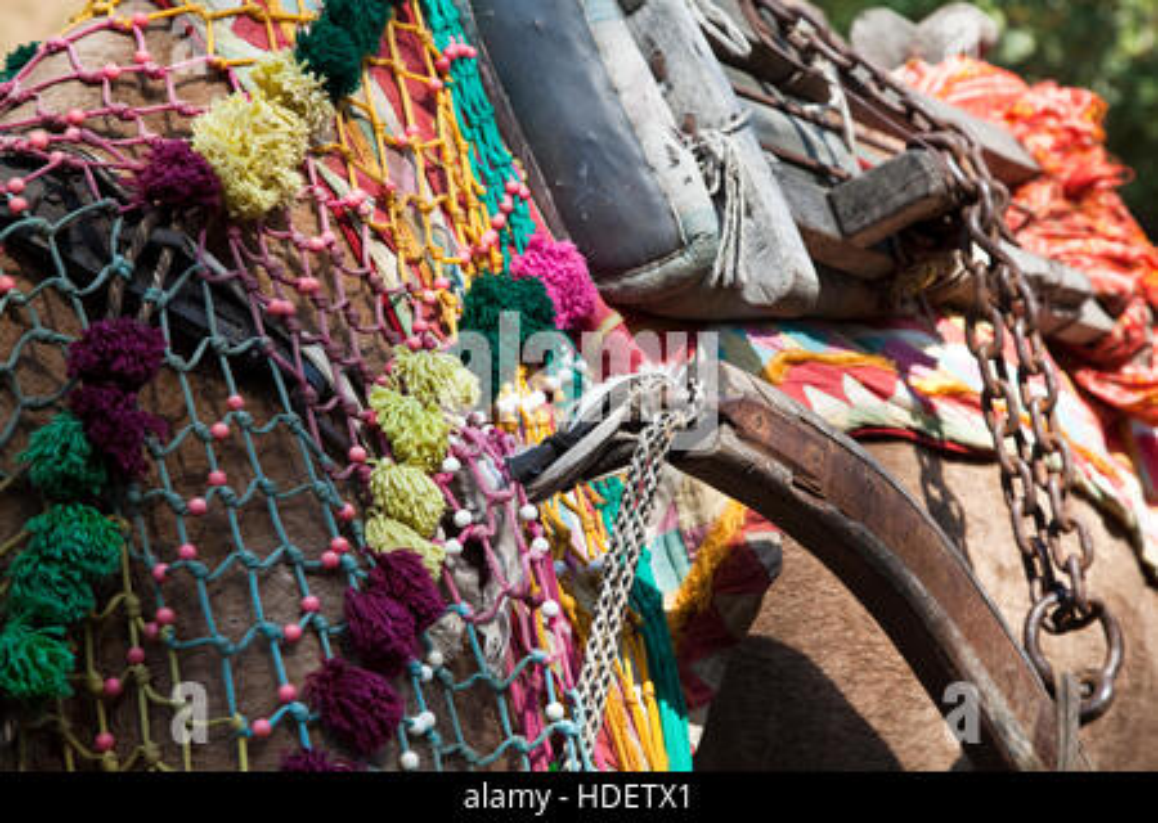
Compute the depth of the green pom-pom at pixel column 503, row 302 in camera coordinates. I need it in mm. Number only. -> 1206
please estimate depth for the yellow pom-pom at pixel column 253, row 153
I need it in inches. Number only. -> 43.2
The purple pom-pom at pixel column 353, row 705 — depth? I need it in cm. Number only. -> 104.7
